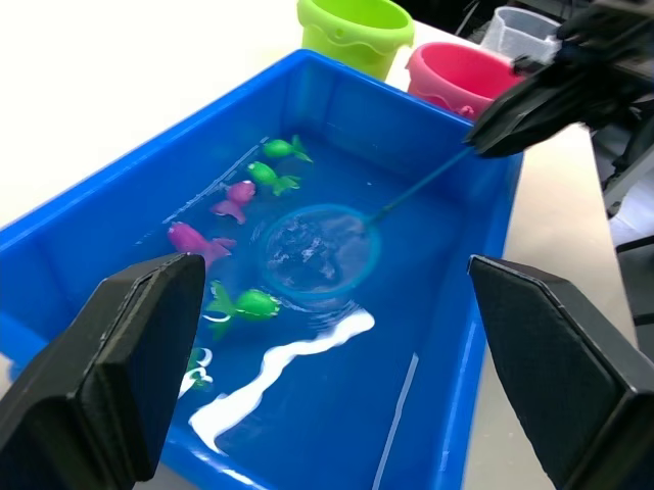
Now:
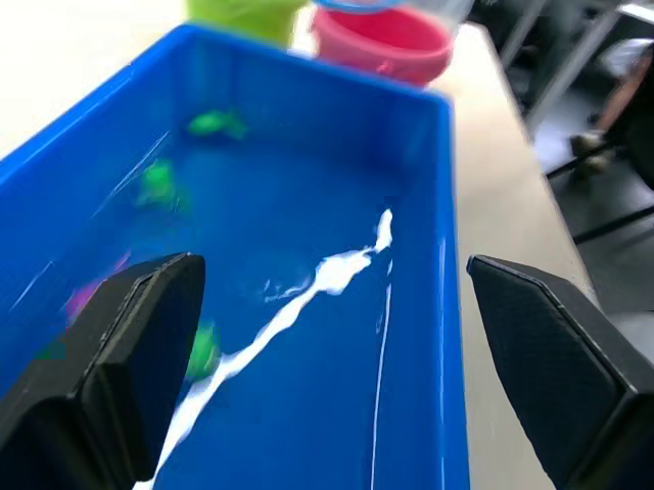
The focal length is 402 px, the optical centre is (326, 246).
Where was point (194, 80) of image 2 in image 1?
[299, 97]
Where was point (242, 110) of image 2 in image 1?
[334, 129]
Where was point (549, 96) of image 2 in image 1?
[645, 161]
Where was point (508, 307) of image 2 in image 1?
on the gripper
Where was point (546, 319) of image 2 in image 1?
on the gripper
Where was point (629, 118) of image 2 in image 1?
out of view
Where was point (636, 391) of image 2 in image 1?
on the gripper
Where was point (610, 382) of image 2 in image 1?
on the gripper
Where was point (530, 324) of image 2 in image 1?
on the gripper
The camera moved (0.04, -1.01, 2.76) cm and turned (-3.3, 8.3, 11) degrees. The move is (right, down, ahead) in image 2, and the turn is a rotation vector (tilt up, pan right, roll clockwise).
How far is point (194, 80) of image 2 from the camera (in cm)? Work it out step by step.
Same point in image 1: (299, 97)
Lens distortion: small
Corrected for the turn = (299, 97) rotated by (3.3, -8.3, -11) degrees = (207, 80)
Parallax in x = 207 - 194 = 13 px
Pixels from centre = 207 - 326 = -119 px
Depth = (focal length × move right - pixels from centre × move ahead) / parallax = (402 × 0.04 - (-119) × 2.76) / 13 = (16.08 - (-328.44)) / 13 = 344.52 / 13 = 26.5 cm
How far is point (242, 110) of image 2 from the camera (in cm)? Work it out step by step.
Same point in image 1: (334, 129)
Lens distortion: small
Corrected for the turn = (334, 129) rotated by (3.3, -8.3, -11) degrees = (250, 108)
Parallax in x = 250 - 242 = 8 px, too small to triangulate
Depth by eye ≈ 27.6 cm
